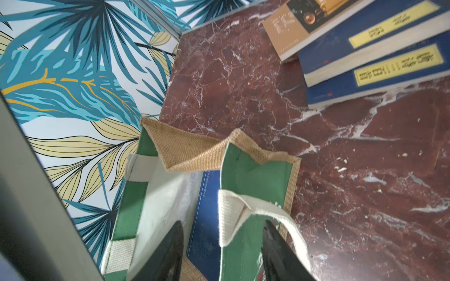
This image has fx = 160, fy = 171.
- remaining end effector advance to the white woven handle: 30 mm
- Euclidean distance to the tan-brown book near (x=302, y=20) from fingertips: 421 mm
- the navy book near (x=391, y=24) approach depth from the gripper tips: 229 mm
- the navy book near (x=391, y=24) lateral displacement from the gripper axis: Right 260 mm
